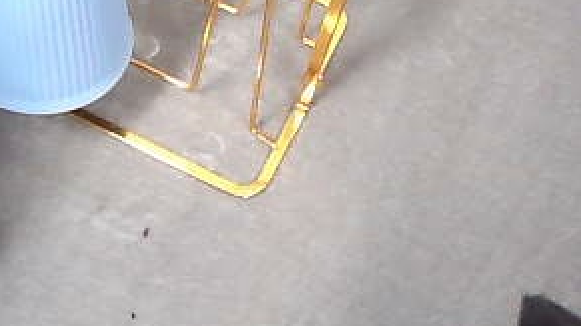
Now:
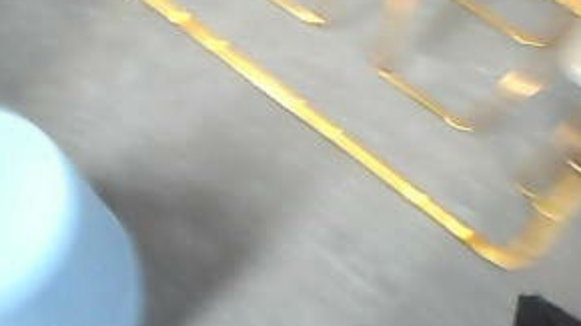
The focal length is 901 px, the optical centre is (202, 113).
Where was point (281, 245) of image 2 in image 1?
[43, 215]
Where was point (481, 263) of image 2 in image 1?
[224, 196]
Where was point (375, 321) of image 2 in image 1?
[138, 263]
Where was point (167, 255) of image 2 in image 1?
out of view
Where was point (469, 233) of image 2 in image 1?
[209, 173]
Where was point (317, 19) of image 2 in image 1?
hidden
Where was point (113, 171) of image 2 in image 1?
out of view
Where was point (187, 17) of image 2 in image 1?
out of view
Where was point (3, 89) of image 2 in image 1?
out of view
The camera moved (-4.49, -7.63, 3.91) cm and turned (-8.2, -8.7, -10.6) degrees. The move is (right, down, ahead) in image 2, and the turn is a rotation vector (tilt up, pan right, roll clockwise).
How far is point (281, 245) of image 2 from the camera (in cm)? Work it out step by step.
In image 1: (43, 215)
Lens distortion: small
Without the rotation = (43, 215) rotated by (8.2, 8.7, 10.6) degrees = (177, 68)
Parallax in y = 68 - 245 = -177 px
Pixels from centre = 68 - 113 = -45 px
Depth = (focal length · move down - pixels from centre · move ahead) / parallax = (901 · (-7.63) - (-45) · 3.91) / (-177) = (-6874.63 - (-175.95)) / (-177) = -6698.68 / (-177) = 37.8 cm
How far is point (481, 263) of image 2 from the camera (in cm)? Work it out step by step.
In image 1: (224, 196)
Lens distortion: small
Without the rotation = (224, 196) rotated by (8.2, 8.7, 10.6) degrees = (358, 83)
Parallax in y = 83 - 263 = -180 px
Pixels from centre = 83 - 113 = -30 px
Depth = (focal length · move down - pixels from centre · move ahead) / parallax = (901 · (-7.63) - (-30) · 3.91) / (-180) = (-6874.63 - (-117.3)) / (-180) = -6757.33 / (-180) = 37.5 cm
